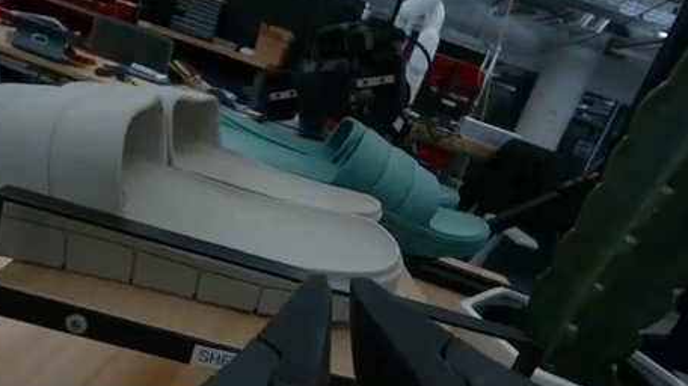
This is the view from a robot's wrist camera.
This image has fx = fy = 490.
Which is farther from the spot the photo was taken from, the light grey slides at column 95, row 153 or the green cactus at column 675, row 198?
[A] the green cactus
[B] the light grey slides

A

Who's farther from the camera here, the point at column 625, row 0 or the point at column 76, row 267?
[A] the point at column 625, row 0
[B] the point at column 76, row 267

A

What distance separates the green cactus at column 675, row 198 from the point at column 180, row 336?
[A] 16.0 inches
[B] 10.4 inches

B

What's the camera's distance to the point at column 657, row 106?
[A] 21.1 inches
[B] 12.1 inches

B

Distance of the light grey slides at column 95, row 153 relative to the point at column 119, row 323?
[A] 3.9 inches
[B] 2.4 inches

B

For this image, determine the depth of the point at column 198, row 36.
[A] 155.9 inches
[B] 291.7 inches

A

